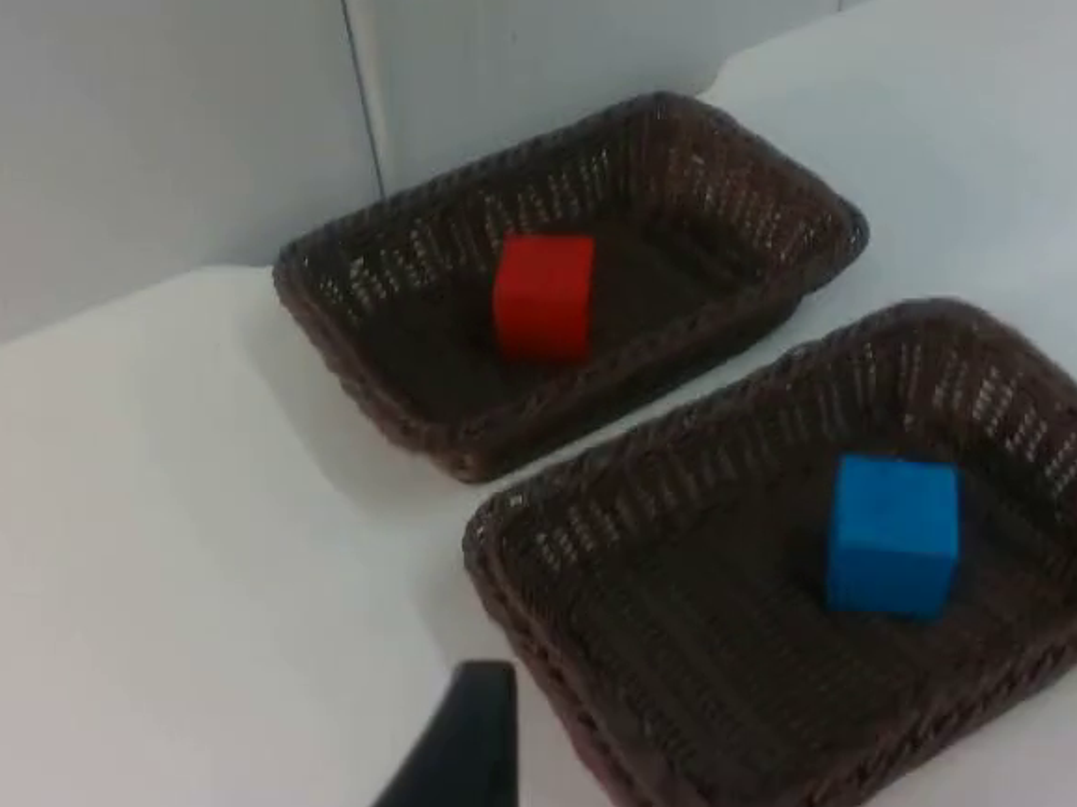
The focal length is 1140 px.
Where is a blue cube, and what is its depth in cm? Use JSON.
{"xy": [893, 533], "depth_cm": 48.6}
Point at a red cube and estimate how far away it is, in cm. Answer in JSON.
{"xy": [543, 297], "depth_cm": 59.5}
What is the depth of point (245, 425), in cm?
64.1
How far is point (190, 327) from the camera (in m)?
0.700
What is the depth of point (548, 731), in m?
0.503
